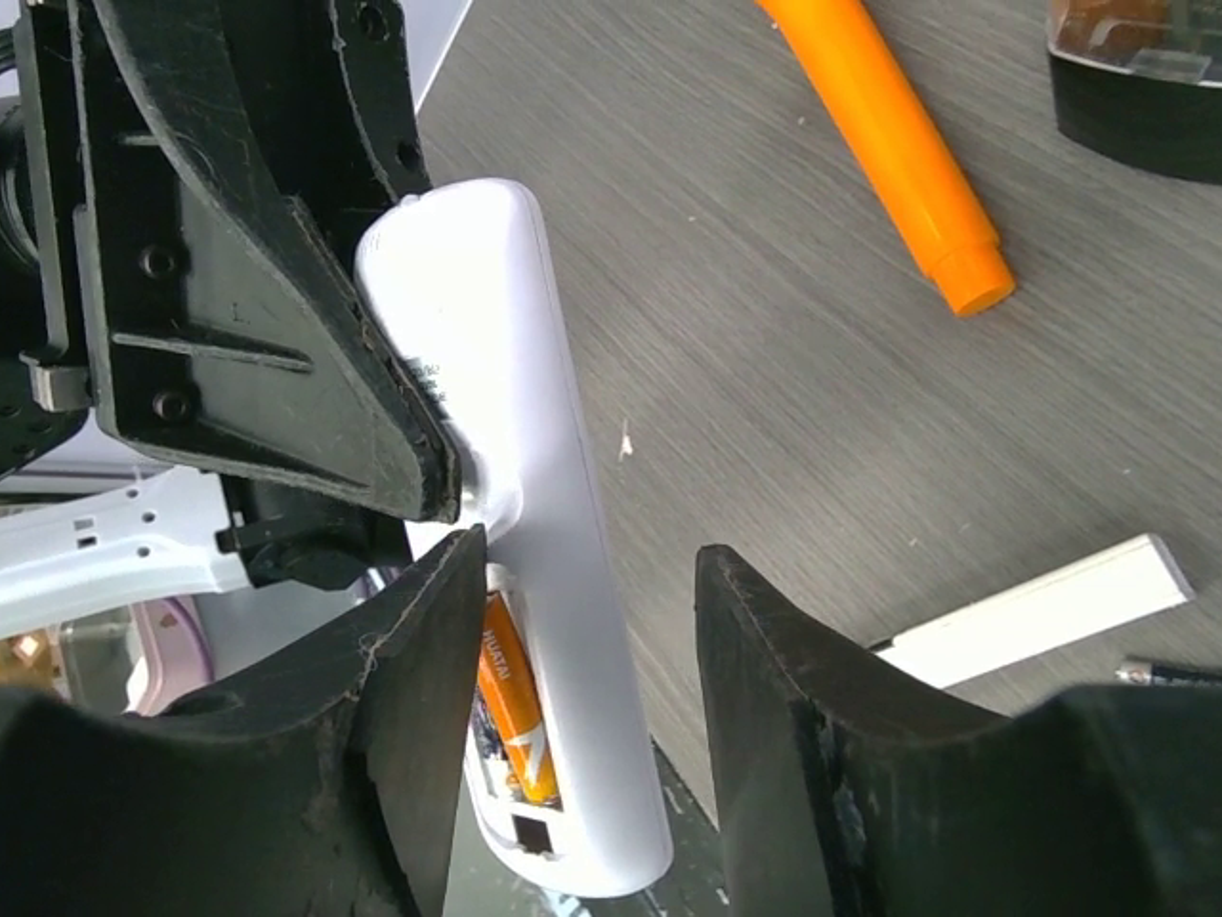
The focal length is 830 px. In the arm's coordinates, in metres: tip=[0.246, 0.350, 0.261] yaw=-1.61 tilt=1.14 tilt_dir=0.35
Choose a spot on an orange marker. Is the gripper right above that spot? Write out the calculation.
Orange marker: at (841, 48)
Where the gripper would land: (589, 554)
Offset right in the image ~ -0.037 m (measured in the arm's xy plane; from this camera angle, the point appears right of the landing spot)
Offset up in the image ~ 0.217 m
Image right, in the arm's axes = (cos(yaw), sin(yaw)) = (cos(-1.61), sin(-1.61)) = (-0.039, -0.999)
Image up, in the arm's axes = (-sin(yaw), cos(yaw)) = (0.999, -0.039)
Move = offset right * image right + offset up * image up = -0.037 * (-0.039, -0.999) + 0.217 * (0.999, -0.039) = (0.218, 0.028) m
New position = tip + move = (0.246, 0.350) + (0.218, 0.028) = (0.464, 0.378) m
Length of the move = sqrt(0.218**2 + 0.028**2) = 0.220 m
Lined up (within 0.02 m)? 0.220 >= 0.02, so no
